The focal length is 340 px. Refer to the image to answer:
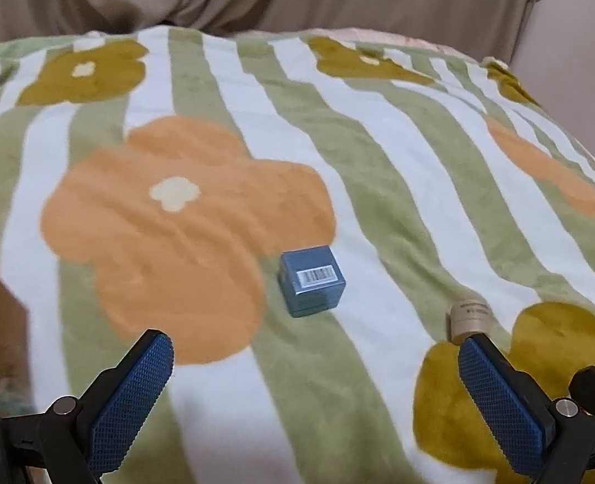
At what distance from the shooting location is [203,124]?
37.4 cm

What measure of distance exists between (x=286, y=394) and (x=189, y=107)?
376 millimetres

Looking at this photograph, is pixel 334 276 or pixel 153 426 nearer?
pixel 153 426

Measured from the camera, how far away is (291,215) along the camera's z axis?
296mm

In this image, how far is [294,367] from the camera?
0.717 feet

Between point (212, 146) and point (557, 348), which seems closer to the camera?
point (557, 348)

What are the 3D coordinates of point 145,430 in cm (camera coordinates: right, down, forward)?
(-9.7, 11.7, 17.4)

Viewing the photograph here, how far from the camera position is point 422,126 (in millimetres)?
390

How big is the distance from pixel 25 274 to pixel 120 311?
0.099 metres

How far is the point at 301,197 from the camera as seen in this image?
30.8 centimetres

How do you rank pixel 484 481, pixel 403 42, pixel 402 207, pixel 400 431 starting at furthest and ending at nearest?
pixel 403 42 → pixel 402 207 → pixel 400 431 → pixel 484 481

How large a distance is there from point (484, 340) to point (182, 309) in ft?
0.643

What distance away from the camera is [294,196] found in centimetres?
30.6

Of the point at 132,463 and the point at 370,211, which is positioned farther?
the point at 370,211

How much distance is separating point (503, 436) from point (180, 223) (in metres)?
0.255

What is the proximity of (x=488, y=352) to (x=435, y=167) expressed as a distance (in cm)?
31.4

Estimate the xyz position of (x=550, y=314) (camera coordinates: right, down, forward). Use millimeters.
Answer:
(248, 73, 262)

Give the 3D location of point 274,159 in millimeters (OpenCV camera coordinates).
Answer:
(-24, -84, 341)

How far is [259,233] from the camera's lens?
278mm

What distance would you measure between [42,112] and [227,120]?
0.911 feet

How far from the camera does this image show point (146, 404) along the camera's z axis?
8.6cm

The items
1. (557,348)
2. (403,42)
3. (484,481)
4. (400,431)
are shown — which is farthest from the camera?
(403,42)

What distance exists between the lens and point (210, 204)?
0.925ft
